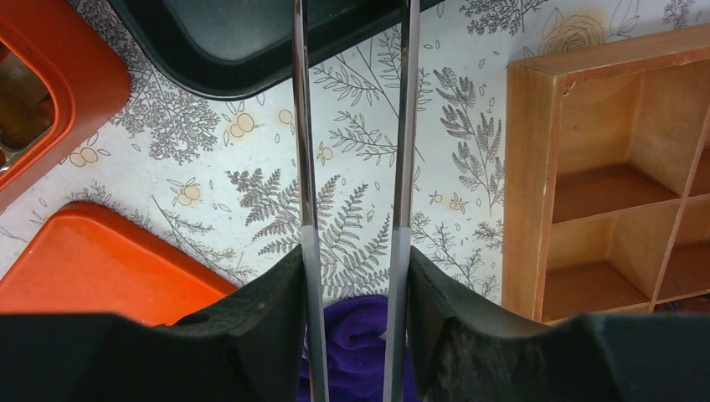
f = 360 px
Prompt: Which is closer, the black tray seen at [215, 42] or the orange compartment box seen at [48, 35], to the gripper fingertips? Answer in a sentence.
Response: Between the black tray seen at [215, 42] and the orange compartment box seen at [48, 35], my fingertips are closest to the black tray.

